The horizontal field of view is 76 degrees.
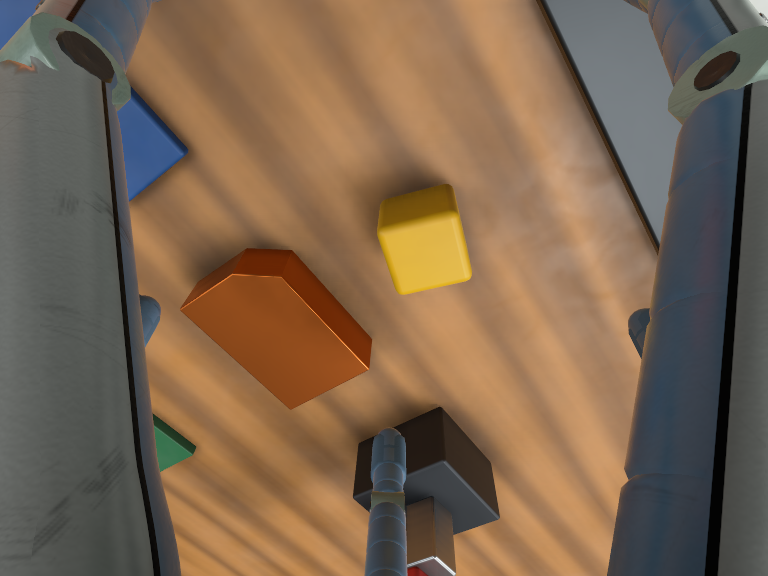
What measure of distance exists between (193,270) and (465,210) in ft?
0.510

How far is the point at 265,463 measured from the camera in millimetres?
372

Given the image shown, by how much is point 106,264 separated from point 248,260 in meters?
0.214

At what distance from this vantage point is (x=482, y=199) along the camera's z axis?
0.825 ft

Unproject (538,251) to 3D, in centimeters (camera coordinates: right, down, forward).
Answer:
(8.3, -2.0, 26.6)

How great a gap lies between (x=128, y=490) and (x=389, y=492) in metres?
0.166

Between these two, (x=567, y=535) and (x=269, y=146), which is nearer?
(x=269, y=146)

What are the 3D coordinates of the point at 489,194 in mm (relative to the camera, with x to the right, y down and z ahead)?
(53, -47, 250)

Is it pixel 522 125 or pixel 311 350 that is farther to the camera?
pixel 311 350

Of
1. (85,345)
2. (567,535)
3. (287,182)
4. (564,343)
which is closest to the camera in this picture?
(85,345)

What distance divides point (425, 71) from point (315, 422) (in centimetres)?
23.7

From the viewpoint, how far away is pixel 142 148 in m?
0.236

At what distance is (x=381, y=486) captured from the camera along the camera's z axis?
19.5 cm

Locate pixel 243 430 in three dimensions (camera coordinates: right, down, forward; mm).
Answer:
(-100, 102, 353)

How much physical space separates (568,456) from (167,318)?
0.287 m

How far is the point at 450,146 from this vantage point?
0.779 ft

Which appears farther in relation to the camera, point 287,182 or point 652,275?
point 652,275

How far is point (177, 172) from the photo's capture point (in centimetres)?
25.0

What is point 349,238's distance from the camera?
267 mm

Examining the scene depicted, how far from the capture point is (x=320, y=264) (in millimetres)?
276

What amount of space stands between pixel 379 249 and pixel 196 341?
5.26 inches

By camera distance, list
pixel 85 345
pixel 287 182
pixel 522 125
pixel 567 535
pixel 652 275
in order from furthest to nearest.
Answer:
pixel 567 535 → pixel 652 275 → pixel 287 182 → pixel 522 125 → pixel 85 345

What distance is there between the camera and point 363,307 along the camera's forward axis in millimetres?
291
